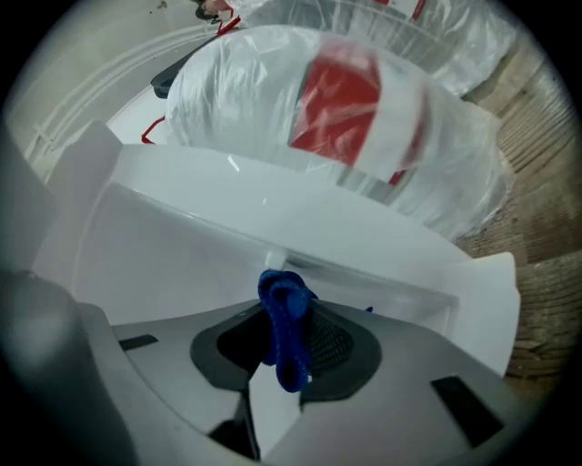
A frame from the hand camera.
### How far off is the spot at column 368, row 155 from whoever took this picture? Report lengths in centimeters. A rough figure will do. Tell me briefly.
In camera coordinates, the spot at column 368, row 155 has a depth of 9 centimeters.

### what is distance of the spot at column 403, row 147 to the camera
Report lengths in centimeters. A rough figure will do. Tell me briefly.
The spot at column 403, row 147 appears at a camera distance of 8 centimeters.

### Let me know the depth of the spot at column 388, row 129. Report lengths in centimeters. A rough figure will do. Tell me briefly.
The range from the camera to the spot at column 388, row 129 is 8 centimeters.

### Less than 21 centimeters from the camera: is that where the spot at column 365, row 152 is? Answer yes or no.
yes

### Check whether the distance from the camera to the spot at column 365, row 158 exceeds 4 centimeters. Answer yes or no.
yes

